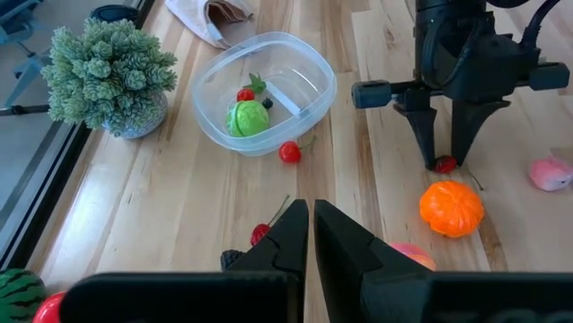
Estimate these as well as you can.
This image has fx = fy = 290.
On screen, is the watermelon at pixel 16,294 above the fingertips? no
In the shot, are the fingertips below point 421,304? no
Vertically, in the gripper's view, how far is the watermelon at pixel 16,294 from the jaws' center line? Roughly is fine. down by 172 millimeters
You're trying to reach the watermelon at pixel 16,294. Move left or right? left
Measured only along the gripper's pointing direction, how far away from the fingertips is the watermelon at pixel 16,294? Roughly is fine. 136 millimeters
